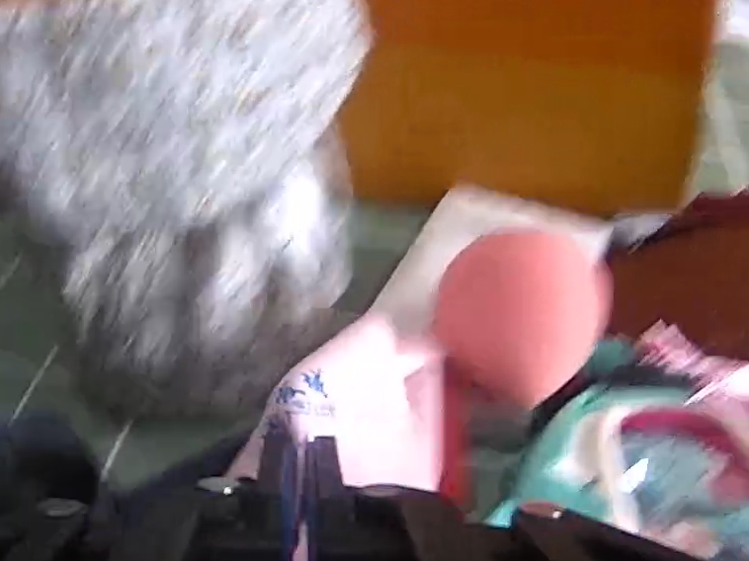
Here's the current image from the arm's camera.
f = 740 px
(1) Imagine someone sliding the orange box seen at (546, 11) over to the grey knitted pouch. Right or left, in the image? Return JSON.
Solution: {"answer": "left"}
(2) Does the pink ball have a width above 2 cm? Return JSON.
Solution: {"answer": true}
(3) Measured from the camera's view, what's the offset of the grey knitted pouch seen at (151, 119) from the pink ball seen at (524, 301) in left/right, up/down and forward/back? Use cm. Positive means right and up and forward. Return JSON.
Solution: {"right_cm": -9.6, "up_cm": 4.2, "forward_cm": -4.8}
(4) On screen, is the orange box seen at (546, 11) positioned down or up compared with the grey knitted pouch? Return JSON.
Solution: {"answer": "up"}
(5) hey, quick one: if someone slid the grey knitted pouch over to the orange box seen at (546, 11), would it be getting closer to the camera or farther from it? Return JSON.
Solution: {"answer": "farther"}
